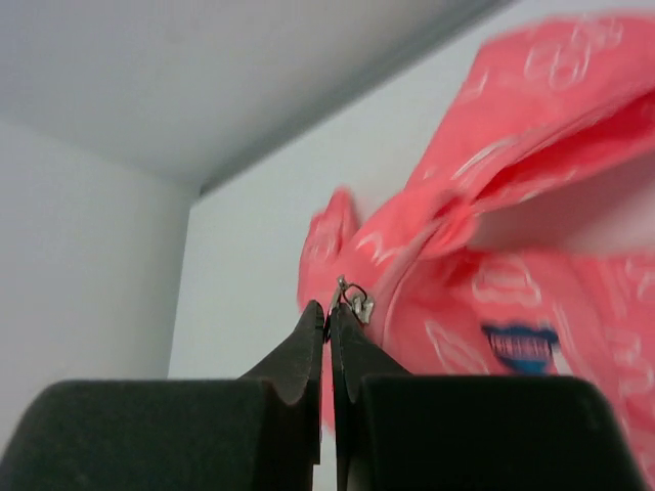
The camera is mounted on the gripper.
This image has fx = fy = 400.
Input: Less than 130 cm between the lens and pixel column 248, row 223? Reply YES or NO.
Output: YES
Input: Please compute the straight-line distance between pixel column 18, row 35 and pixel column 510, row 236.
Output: approx. 66.7 cm
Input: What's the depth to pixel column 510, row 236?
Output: approx. 31.3 cm
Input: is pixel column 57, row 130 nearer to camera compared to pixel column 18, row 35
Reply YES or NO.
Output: NO
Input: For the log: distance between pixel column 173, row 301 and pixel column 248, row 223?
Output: approx. 29.6 cm
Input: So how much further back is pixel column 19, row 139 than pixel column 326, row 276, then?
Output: approx. 30.4 cm
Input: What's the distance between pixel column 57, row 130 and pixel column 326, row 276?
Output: approx. 63.5 cm
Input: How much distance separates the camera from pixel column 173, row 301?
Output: approx. 82.4 cm
